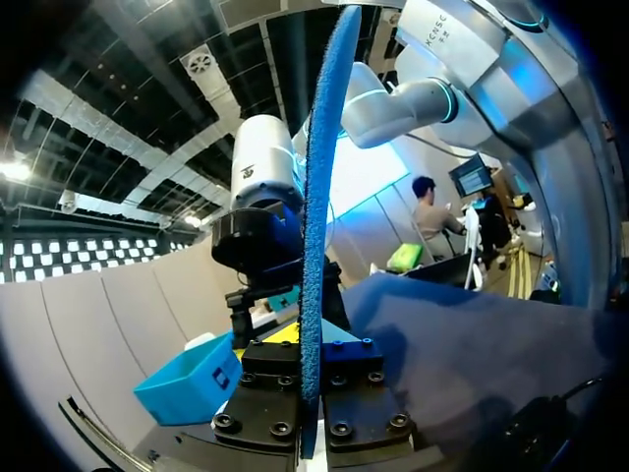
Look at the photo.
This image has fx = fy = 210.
A string stretched from the blue insole at (319, 196) to the spot at pixel (478, 139) would measure 54 centimeters.
The blue insole at (319, 196) appears at a camera distance of 6 centimeters.
From the spot at pixel (437, 342) to the spot at pixel (278, 88) it is 533 centimeters.
The spot at pixel (478, 139) has a depth from the camera of 34 centimeters.
The distance between the lens and the spot at pixel (279, 272) is 21 centimeters.
